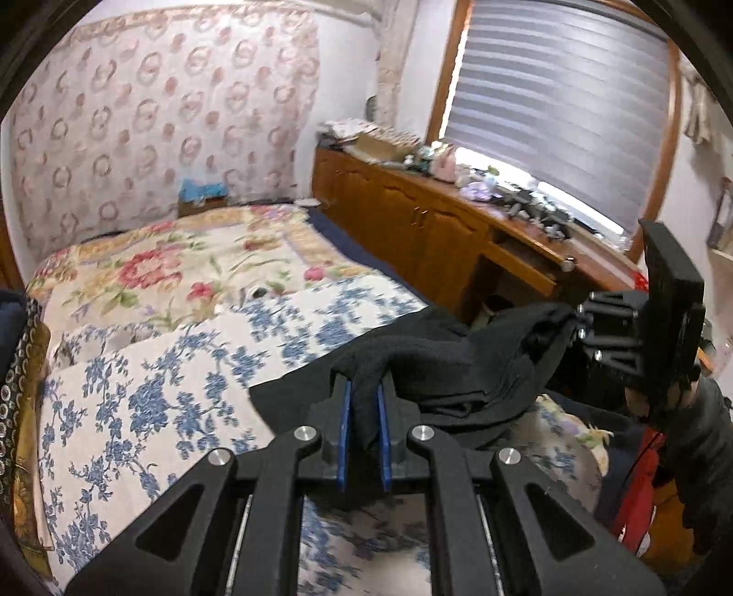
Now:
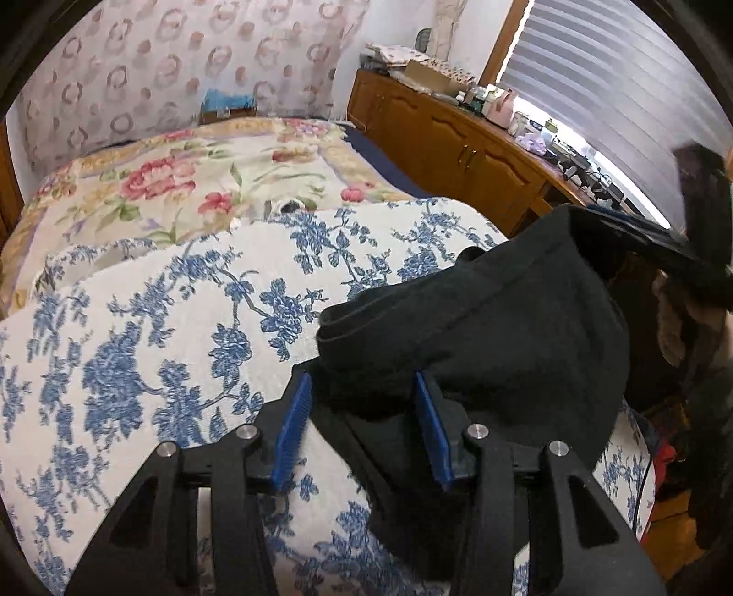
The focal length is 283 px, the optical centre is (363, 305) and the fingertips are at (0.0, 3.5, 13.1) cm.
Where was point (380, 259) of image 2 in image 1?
[304, 329]
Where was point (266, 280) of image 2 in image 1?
[235, 347]
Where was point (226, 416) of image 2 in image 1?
[214, 417]
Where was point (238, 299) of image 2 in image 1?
[219, 358]
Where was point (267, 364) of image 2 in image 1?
[235, 391]
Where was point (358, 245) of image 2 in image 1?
[290, 322]
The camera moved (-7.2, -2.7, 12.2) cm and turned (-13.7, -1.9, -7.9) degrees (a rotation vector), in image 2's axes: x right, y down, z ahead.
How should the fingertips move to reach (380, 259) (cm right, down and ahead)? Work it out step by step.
Same point in image 1: (304, 329)
Lens distortion: small
Without the rotation = (304, 329) rotated by (13.7, 1.9, 7.9) degrees = (315, 253)
Shift in x = 315 − 380 = -65 px
Pixels from centre = 315 − 363 = -48 px
Depth = (focal length × move right − pixels from centre × move ahead) ÷ shift = (283 × (-7.2) − (-48) × 12.2) ÷ (-65) = (-2037.6 − (-585.6)) ÷ (-65) = -1452 ÷ (-65) = 22.3 cm
Right of the camera = (x − centre x) × depth ÷ focal length = (380 − 363) × 22.3 ÷ 283 = 1.3 cm
Down from the camera = (y − centre y) × depth ÷ focal length = (259 − 305) × 22.3 ÷ 283 = -3.6 cm
Offset = (right, down, depth) − fingertips = (1.3, -3.6, 22.3) − (0.0, 3.5, 13.1) = (1.3, -7.1, 9.2) cm
Between the fingers? no
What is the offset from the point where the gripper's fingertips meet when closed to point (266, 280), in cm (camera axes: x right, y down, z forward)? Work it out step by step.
Same point in image 1: (235, 347)
Lens distortion: too large to triangulate
Estimated depth ≈ 18.1 cm
Right of the camera ≈ -6.5 cm
Down from the camera ≈ -1.7 cm
Offset = (right, down, depth) − fingertips = (-6.5, -1.7, 18.1) − (0.0, 3.5, 13.1) = (-6.5, -5.2, 5.0) cm
Between the fingers? no
